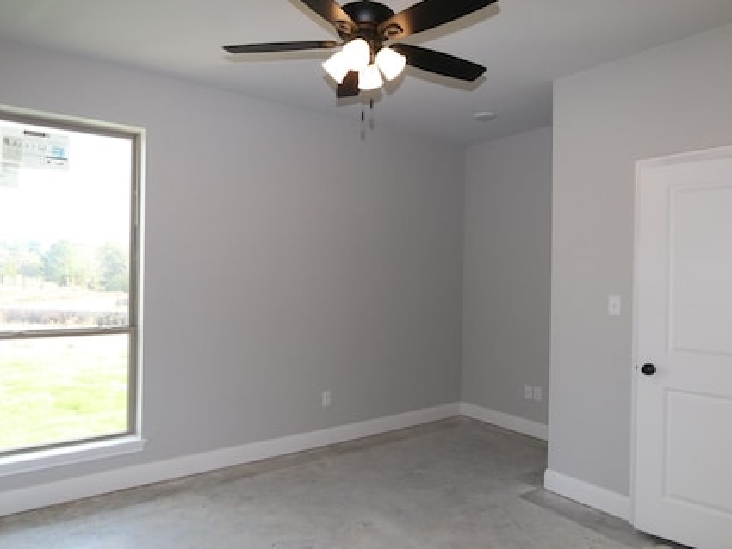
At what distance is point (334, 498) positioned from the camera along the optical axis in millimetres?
3493

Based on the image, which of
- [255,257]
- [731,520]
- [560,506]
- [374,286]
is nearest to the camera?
[731,520]

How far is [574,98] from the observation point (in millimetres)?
3593

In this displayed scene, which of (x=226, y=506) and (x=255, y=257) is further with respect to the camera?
(x=255, y=257)

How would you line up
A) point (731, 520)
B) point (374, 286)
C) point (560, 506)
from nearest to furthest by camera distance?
point (731, 520)
point (560, 506)
point (374, 286)

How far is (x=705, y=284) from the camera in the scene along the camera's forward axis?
2.95 metres

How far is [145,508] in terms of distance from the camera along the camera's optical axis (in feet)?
10.8

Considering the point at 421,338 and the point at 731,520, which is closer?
the point at 731,520

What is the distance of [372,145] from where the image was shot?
4.88 meters

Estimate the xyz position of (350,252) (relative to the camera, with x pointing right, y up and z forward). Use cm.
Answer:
(-14, 20, 476)

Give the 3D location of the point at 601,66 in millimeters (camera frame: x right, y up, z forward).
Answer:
(1461, 1295, 3428)

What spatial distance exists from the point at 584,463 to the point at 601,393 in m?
0.48

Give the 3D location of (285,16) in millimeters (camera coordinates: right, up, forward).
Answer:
(-417, 1325, 2790)

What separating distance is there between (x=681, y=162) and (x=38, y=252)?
12.5ft

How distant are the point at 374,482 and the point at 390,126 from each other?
118 inches

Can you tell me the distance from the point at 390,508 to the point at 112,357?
6.74ft

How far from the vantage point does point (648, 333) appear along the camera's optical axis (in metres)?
3.19

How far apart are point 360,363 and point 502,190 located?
214 cm

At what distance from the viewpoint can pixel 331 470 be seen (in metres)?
3.98

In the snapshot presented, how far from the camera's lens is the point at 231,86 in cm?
388

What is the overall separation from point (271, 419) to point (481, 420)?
2.18 metres

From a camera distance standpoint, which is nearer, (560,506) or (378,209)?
(560,506)

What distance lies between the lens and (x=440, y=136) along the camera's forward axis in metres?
5.24
